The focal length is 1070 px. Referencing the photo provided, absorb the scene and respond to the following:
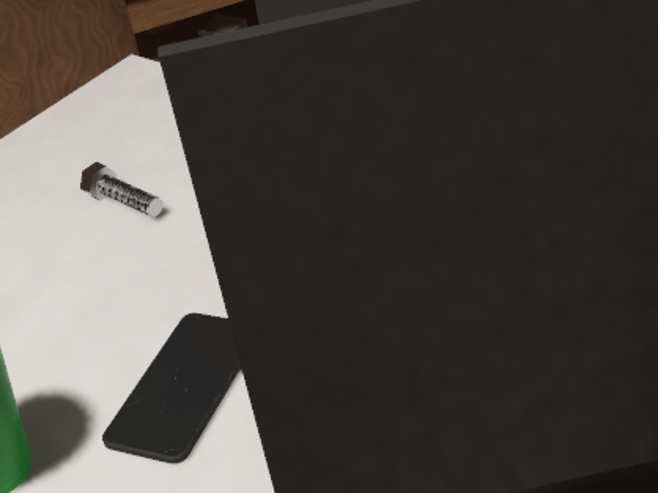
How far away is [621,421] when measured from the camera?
0.59 meters

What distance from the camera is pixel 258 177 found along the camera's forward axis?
1.490ft

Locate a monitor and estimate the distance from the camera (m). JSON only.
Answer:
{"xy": [594, 270], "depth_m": 0.519}

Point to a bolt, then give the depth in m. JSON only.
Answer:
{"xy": [117, 189], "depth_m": 1.022}

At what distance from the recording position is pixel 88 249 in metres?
0.99

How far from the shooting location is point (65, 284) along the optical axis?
954mm

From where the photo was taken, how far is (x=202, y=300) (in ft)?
2.99

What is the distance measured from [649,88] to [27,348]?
23.62 inches

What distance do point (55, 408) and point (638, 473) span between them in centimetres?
43.5

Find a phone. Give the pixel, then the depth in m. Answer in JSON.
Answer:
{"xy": [177, 391], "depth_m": 0.816}

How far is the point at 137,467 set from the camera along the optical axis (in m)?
0.77

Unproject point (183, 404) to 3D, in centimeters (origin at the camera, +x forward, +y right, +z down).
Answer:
(80.5, -11.0, 11.9)

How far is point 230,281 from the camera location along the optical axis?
1.590 ft

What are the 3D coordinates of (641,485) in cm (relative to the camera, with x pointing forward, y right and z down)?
(69.0, 19.9, 15.3)

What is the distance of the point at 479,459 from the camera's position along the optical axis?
588 millimetres
